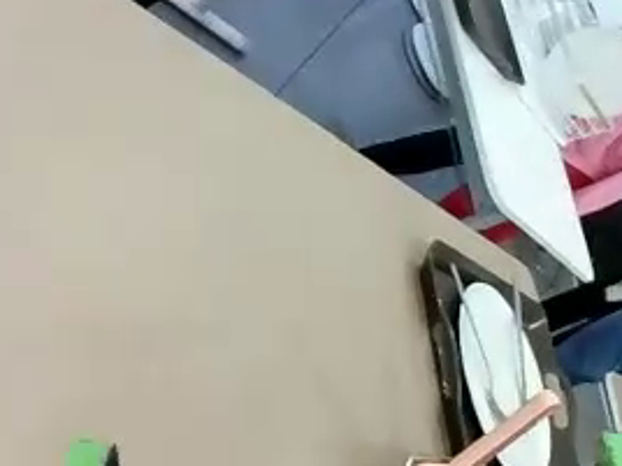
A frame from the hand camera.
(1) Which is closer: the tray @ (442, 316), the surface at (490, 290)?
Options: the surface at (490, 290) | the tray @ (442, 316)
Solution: the tray @ (442, 316)
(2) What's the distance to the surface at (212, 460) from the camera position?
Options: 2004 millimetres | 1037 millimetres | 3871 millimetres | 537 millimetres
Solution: 537 millimetres
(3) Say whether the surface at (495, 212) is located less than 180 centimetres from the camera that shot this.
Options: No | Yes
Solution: Yes
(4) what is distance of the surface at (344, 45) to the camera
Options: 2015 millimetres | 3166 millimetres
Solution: 3166 millimetres
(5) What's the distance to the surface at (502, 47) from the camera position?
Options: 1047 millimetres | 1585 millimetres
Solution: 1585 millimetres
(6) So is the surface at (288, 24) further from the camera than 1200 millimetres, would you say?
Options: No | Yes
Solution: Yes
